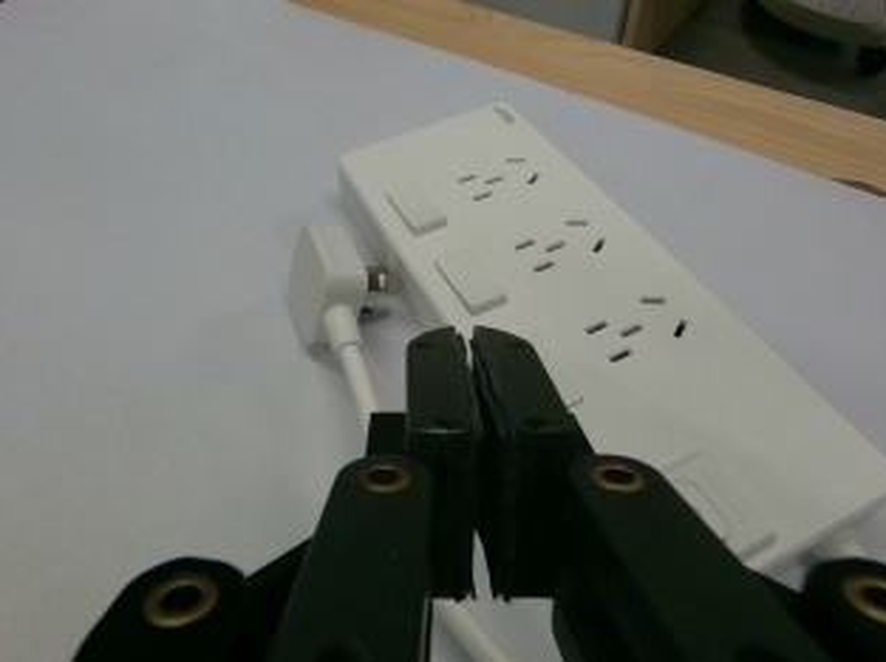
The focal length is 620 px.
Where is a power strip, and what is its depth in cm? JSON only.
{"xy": [607, 304], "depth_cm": 20.8}
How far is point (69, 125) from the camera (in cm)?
34.3
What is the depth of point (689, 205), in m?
0.27
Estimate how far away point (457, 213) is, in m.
0.24
